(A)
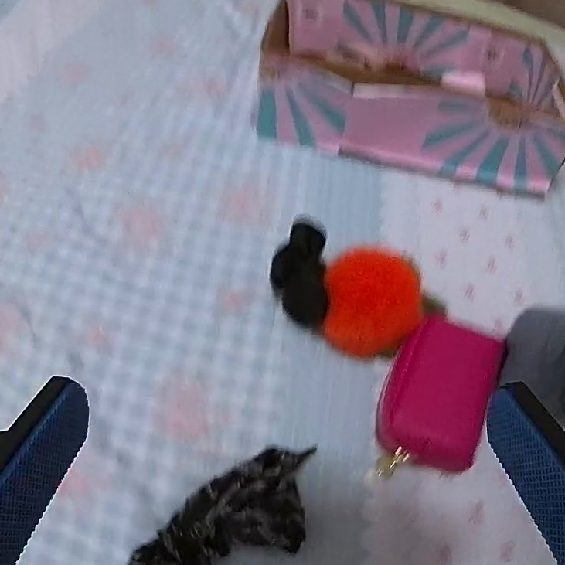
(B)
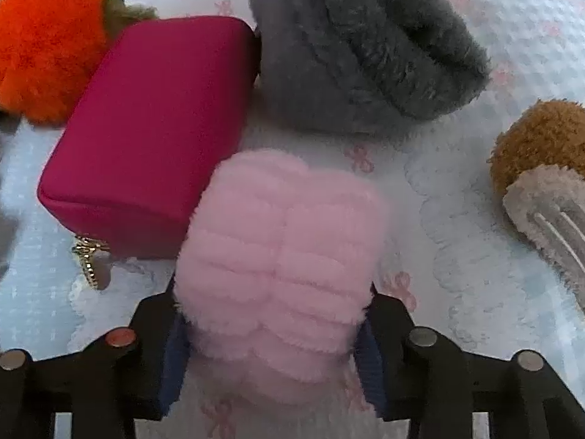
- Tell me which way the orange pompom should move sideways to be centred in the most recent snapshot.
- Right.
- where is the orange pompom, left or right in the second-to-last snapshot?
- Right.
